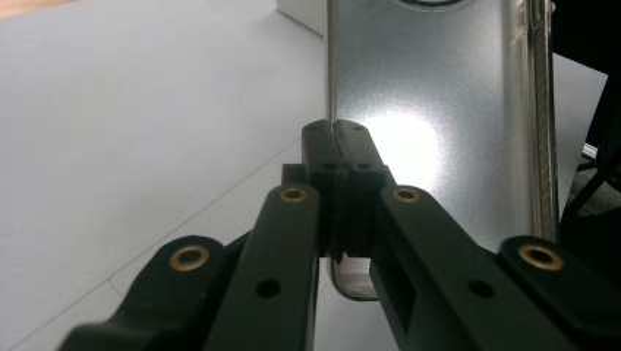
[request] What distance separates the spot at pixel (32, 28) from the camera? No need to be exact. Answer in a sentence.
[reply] I'd estimate 303 millimeters.
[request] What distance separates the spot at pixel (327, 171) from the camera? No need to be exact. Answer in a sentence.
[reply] I'd estimate 86 millimeters.
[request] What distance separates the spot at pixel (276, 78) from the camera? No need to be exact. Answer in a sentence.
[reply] I'd estimate 312 millimeters.
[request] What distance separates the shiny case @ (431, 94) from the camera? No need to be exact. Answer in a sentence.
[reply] I'd estimate 155 millimeters.
